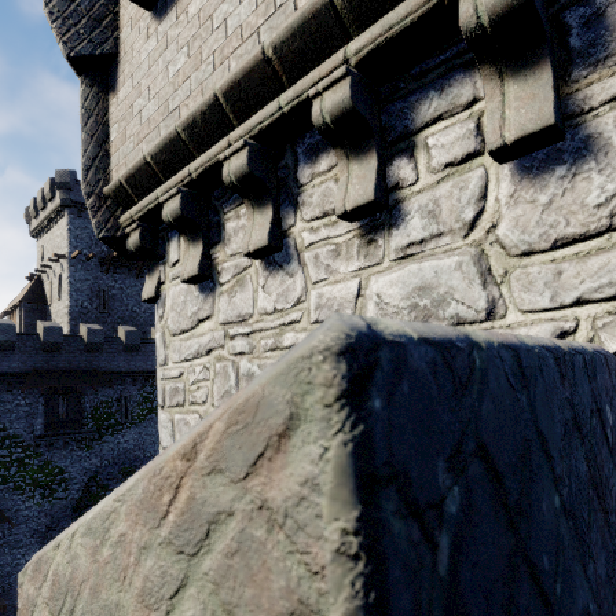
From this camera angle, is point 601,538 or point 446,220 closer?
point 601,538

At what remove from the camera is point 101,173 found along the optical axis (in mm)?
5186

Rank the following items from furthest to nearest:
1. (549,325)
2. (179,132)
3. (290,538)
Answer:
(179,132), (549,325), (290,538)

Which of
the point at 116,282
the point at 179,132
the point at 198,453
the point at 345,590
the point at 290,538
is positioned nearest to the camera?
the point at 345,590

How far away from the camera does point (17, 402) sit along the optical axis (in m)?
29.5

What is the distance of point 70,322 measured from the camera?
38417mm

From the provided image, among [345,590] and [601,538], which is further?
[601,538]

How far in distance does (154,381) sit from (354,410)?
1559 inches

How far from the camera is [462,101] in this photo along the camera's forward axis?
104 inches

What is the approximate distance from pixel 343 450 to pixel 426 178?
102 inches

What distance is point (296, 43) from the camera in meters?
3.12

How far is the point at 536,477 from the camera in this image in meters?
0.74

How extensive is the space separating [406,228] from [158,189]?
279 cm

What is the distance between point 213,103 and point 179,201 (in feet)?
2.98

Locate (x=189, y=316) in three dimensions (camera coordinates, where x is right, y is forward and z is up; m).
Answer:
(-1.23, 4.48, -0.11)

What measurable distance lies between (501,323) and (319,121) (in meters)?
1.71

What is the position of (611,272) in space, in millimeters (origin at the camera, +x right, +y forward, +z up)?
(1365, 2059, 149)

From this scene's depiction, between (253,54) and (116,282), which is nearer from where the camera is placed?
(253,54)

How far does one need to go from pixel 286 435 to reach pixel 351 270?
8.75 feet

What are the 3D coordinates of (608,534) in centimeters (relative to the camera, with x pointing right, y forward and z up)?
(70, 102, -53)

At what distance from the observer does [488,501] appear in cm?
60

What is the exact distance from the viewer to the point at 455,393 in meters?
0.58

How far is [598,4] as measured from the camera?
223 cm
